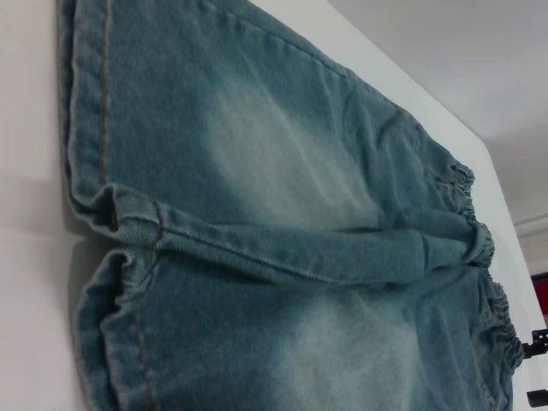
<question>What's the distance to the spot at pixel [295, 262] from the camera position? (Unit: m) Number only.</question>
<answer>0.223</answer>
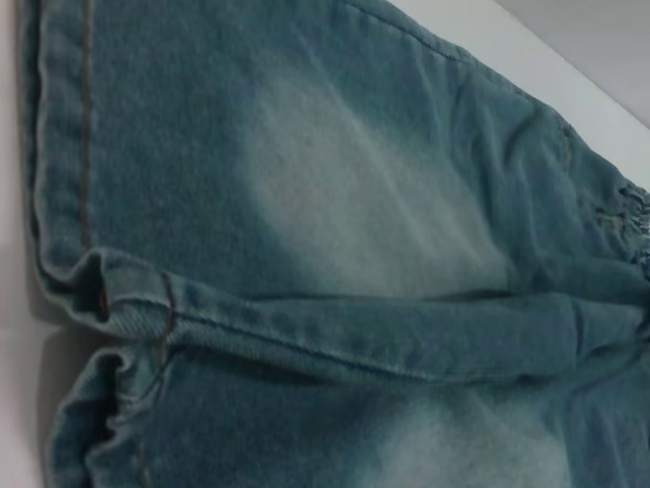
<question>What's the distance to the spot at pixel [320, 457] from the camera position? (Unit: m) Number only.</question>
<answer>0.234</answer>
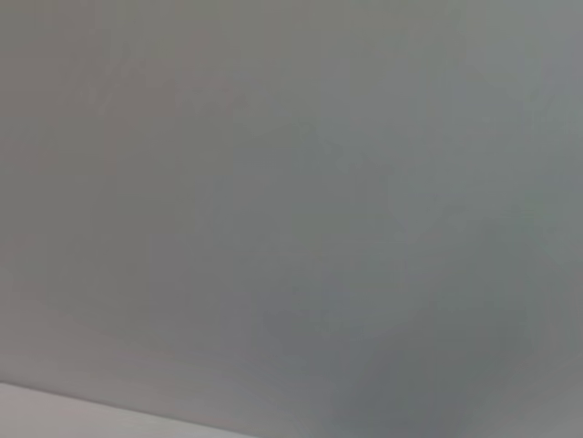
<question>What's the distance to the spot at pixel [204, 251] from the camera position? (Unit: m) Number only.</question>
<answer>0.323</answer>
